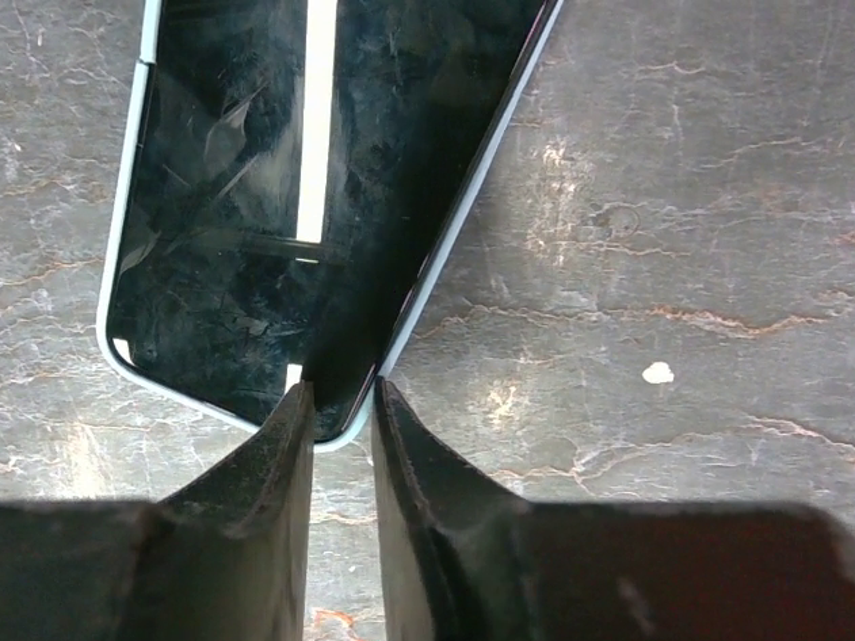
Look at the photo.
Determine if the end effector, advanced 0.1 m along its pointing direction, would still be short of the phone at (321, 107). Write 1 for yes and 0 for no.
0

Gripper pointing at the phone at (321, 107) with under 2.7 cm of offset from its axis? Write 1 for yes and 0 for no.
0

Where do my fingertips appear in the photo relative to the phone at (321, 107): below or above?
below

